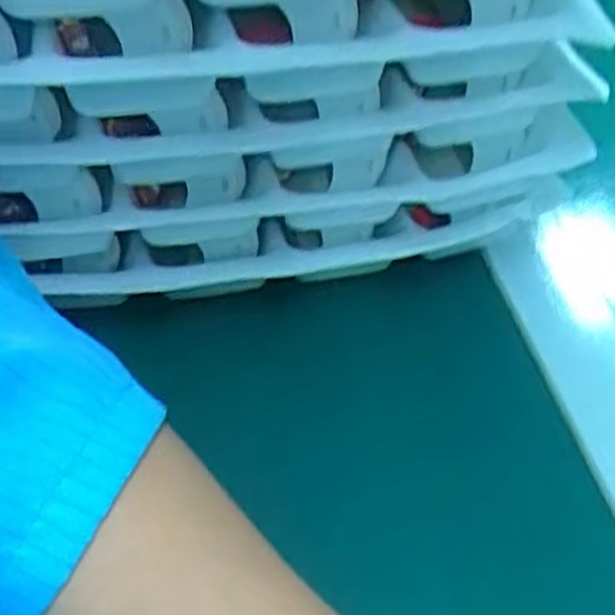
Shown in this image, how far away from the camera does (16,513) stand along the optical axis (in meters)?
0.16

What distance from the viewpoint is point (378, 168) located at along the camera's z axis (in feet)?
0.99

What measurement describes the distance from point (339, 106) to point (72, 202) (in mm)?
92

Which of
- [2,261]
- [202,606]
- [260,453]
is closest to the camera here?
[202,606]

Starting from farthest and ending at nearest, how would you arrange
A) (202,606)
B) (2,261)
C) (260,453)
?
(260,453) → (2,261) → (202,606)

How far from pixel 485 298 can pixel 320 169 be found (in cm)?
10.4

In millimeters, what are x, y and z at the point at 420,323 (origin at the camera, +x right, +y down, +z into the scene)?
(48, 7, 358)

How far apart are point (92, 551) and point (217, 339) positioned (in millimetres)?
179

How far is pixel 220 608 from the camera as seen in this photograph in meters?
0.16

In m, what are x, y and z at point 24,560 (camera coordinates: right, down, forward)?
(-0.056, 0.050, 0.160)

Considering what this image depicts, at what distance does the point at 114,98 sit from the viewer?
237mm

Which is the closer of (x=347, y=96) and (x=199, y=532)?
(x=199, y=532)

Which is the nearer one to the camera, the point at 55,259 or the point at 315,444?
the point at 55,259

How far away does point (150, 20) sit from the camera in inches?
9.52

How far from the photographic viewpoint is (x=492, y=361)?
1.243ft

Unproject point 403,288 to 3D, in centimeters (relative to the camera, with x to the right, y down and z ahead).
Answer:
(3.8, -0.7, 33.9)

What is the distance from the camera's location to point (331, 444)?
15.88 inches

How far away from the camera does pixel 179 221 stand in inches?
10.85

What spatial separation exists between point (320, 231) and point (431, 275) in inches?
2.20

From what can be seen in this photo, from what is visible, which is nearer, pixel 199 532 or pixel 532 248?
pixel 199 532

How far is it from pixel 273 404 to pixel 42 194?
0.15 metres

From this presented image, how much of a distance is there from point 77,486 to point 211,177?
0.14 metres

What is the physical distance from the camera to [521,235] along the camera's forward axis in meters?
0.33
